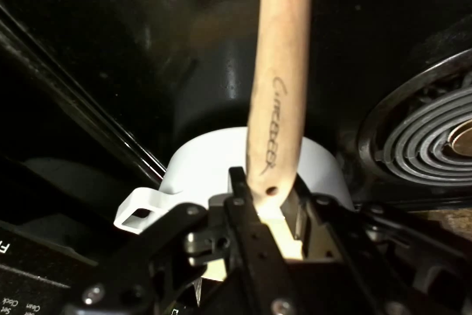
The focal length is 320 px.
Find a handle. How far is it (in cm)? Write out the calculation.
Location: (277, 113)
Opposite edges: (251, 103), (304, 107)
Size in the image = sqrt((304 - 251)**2 + (107 - 103)**2) = 53 px
True size ~ 2.4 cm
Distance from the camera = focal length * true size / size in the image = 320 * 2.4 / 53 = 14.5 cm
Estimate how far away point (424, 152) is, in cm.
34.1
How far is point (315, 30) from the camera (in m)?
0.254
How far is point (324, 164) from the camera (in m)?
0.326
